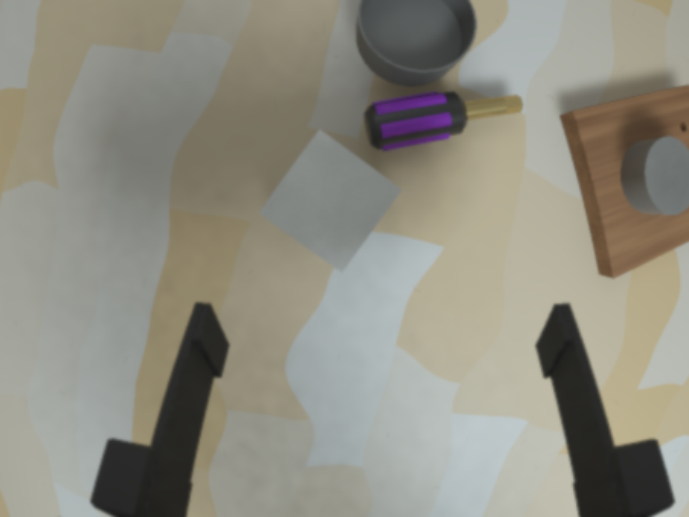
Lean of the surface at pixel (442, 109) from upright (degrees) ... 82
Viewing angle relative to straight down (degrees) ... 8
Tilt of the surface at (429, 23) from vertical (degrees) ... 90
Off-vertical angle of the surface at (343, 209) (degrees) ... 90
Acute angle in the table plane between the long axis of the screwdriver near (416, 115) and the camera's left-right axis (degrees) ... 13
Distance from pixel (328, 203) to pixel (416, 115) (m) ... 0.060
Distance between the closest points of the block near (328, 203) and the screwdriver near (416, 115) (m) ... 0.012
